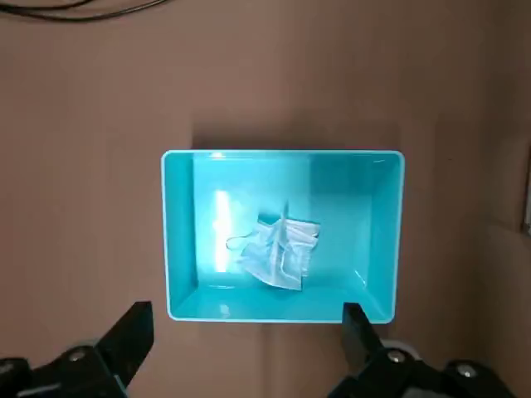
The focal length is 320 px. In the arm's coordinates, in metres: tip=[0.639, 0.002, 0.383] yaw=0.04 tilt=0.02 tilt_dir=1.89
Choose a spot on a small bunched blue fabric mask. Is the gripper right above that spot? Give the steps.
Small bunched blue fabric mask: pixel (278, 253)
Where the gripper would land: (267, 209)
Offset right in the picture ~ 0.019 m
Offset up in the picture ~ -0.061 m
Picture right, in the arm's axes = (cos(yaw), sin(yaw)) = (cos(0.04), sin(0.04)) = (0.999, 0.040)
Picture up, in the arm's axes = (-sin(yaw), cos(yaw)) = (-0.040, 0.999)
Move = offset right * picture right + offset up * picture up = 0.019 * (0.999, 0.040) + (-0.061) * (-0.040, 0.999) = (0.021, -0.060) m
Goal = tip + move = (0.639, 0.002) + (0.021, -0.060) = (0.660, -0.058) m
Distance to move = sqrt(0.021**2 + (-0.060)**2) = 0.064 m
Lined up (within 0.02 m)? 0.064 >= 0.02, so no
